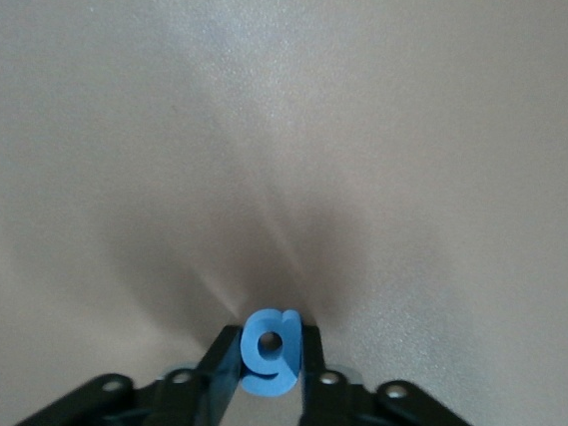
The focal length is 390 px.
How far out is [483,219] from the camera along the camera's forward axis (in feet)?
0.493

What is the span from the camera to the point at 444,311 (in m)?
0.156

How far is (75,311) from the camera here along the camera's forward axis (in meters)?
0.155

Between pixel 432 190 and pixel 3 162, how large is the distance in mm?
164

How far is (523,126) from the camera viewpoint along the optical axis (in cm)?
14.5

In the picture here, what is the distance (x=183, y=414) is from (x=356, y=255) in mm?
86

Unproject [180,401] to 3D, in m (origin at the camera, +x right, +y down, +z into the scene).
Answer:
(-0.027, 0.050, 0.102)

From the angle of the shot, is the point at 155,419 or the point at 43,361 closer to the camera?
the point at 155,419

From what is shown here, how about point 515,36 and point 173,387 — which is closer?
point 173,387

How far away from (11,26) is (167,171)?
0.075 meters

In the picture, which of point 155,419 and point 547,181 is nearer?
point 155,419

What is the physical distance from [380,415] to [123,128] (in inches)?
5.11

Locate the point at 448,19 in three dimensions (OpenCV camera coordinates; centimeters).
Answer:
(6.1, -7.1, 14.0)

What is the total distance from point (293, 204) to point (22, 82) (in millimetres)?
110

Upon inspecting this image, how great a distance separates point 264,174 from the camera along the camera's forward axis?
14.8 cm

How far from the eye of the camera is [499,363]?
0.159 meters

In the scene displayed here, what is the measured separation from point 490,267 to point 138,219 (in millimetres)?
141

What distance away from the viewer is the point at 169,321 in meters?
0.156

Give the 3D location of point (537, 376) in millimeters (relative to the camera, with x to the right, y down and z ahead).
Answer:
(108, 70, 160)

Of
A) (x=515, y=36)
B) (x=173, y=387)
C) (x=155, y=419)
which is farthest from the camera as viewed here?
(x=515, y=36)

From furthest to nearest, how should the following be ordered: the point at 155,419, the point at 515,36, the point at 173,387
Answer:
the point at 515,36
the point at 173,387
the point at 155,419

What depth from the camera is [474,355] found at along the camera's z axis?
6.24 inches

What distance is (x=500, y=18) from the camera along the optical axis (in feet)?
0.458
